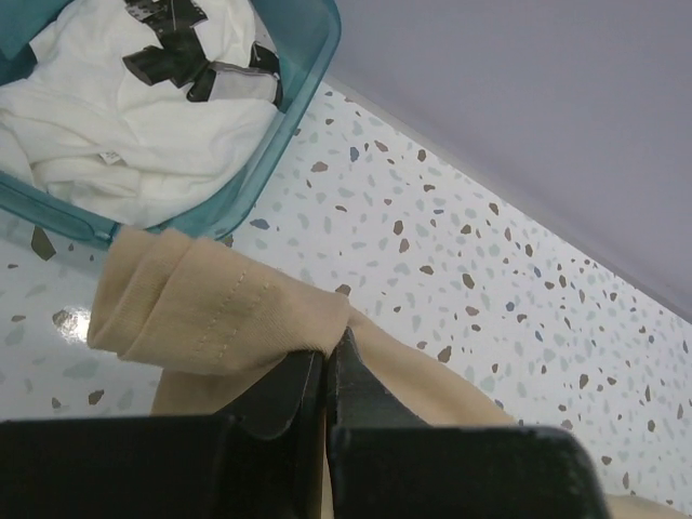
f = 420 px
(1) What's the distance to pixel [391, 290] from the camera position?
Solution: Pixel [391, 290] lies at roughly 47.2 cm from the camera.
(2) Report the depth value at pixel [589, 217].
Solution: Measured from the camera, pixel [589, 217] is 62.0 cm away.
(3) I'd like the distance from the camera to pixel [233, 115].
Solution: Pixel [233, 115] appears at a camera distance of 43.0 cm.
